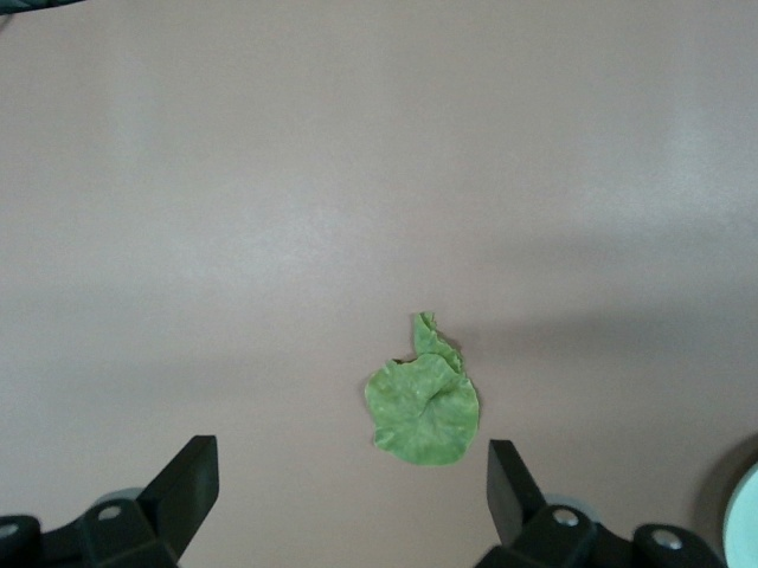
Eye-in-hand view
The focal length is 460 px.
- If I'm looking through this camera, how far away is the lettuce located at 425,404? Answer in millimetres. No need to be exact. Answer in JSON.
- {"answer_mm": 421}
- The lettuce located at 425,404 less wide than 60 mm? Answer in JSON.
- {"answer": false}
